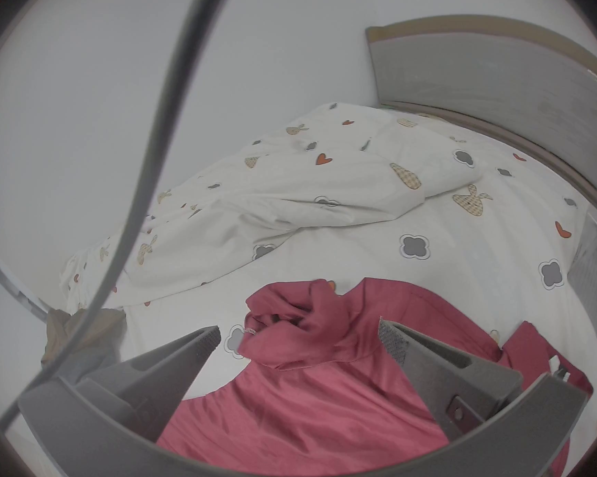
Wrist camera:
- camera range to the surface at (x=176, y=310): 11.7 inches.
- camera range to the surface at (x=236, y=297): 10.8 inches.
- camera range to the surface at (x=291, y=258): 11.4 inches.
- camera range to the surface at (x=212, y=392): 6.7 inches.
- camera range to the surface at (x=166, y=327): 10.9 inches.
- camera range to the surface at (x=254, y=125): 25.5 inches.
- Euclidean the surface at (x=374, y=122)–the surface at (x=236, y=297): 20.5 inches.
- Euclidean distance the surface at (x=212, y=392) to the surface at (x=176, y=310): 7.5 inches.
